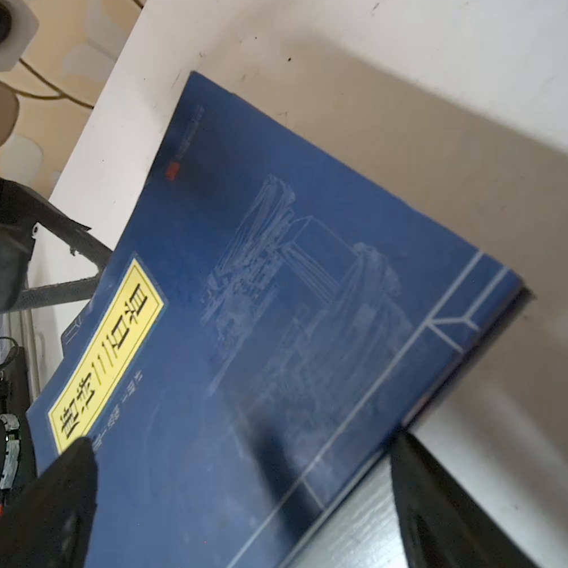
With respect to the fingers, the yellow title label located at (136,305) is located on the left.
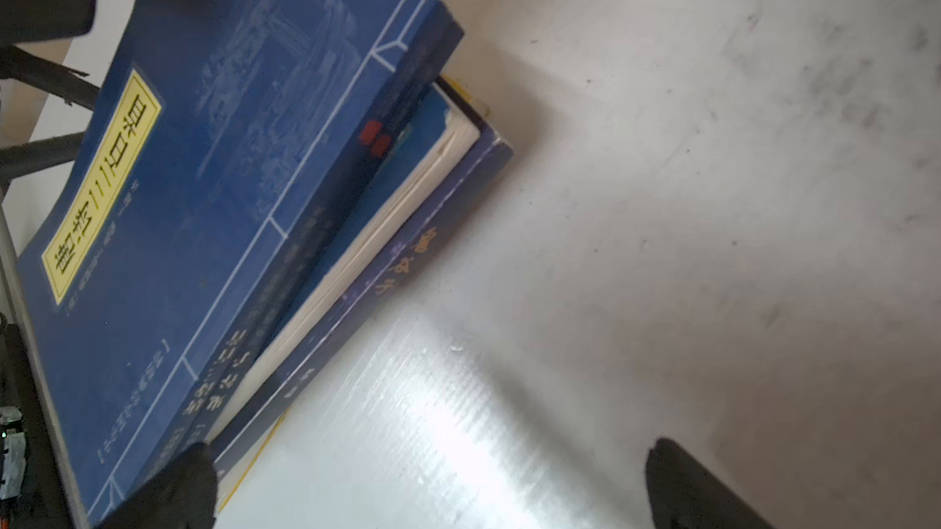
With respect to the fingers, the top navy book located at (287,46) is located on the left.
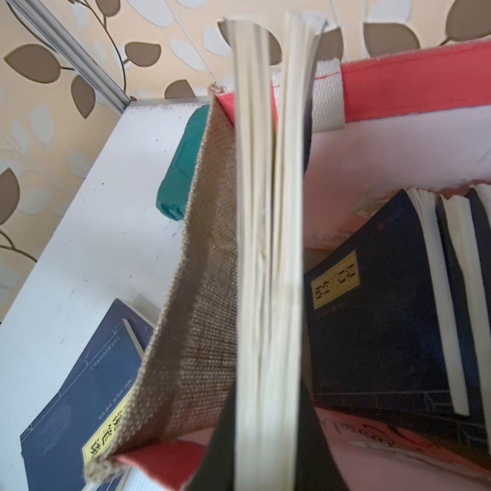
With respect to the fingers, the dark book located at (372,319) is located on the right.
